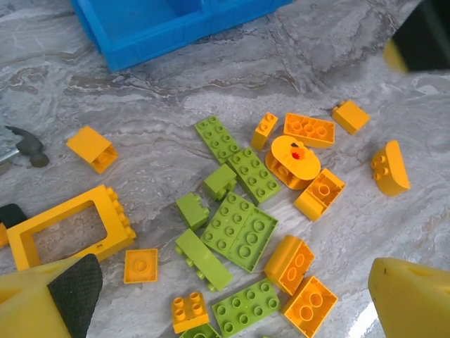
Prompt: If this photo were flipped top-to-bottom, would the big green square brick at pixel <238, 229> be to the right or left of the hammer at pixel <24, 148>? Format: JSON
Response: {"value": "right"}

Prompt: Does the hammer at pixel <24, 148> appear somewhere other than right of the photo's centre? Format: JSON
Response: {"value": "yes"}

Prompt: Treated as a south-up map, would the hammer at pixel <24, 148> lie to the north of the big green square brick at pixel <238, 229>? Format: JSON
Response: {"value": "no"}

